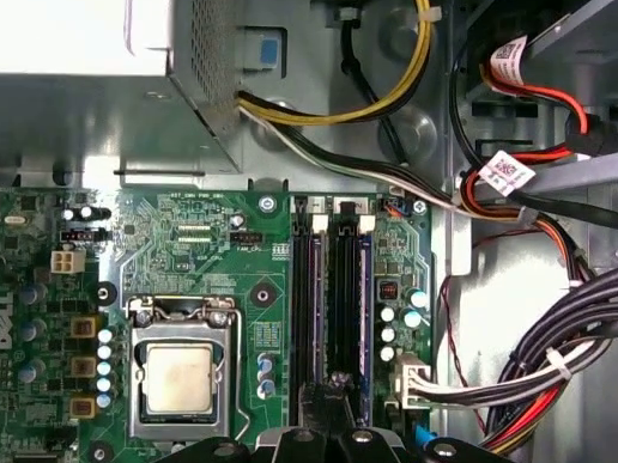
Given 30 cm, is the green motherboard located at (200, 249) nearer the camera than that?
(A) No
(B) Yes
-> (B) Yes
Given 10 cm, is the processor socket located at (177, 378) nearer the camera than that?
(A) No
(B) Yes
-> (A) No
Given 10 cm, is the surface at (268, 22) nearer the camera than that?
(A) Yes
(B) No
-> (B) No
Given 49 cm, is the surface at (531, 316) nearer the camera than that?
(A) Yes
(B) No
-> (A) Yes
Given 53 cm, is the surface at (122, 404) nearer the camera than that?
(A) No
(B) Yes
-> (B) Yes
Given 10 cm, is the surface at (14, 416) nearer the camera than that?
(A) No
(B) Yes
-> (A) No
